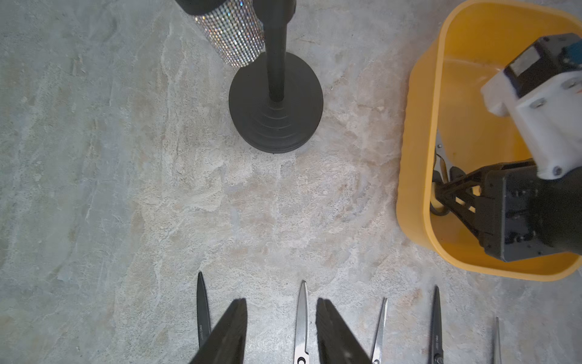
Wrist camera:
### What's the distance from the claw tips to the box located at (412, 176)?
It's 18.0 cm.

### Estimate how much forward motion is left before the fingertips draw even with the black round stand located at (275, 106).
Roughly 17.6 cm ahead of the tips.

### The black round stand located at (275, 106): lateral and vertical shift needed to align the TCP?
Move the gripper 1.1 cm left and 6.0 cm up.

